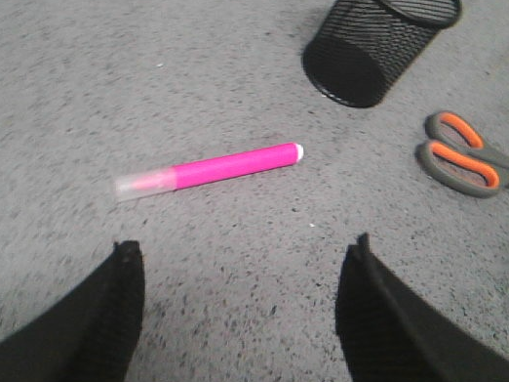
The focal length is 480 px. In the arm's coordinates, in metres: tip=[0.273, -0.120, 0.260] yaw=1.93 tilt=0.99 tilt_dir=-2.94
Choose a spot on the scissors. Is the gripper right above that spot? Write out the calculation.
Scissors: pixel (456, 156)
Where the gripper would land: (160, 380)
Error right in the picture: about 0.217 m
Error up in the picture: about 0.175 m
Picture right, in the arm's axes = (cos(yaw), sin(yaw)) = (cos(1.93), sin(1.93)) = (-0.352, 0.936)
Picture up, in the arm's axes = (-sin(yaw), cos(yaw)) = (-0.936, -0.352)
Move = error right * picture right + error up * picture up = 0.217 * (-0.352, 0.936) + 0.175 * (-0.936, -0.352) = (-0.240, 0.142) m
Goal = tip + move = (0.273, -0.120) + (-0.240, 0.142) = (0.033, 0.022) m
Distance to move = sqrt((-0.240)^2 + 0.142^2) = 0.279 m
Lined up (within 0.02 m)? 0.279 >= 0.02, so no
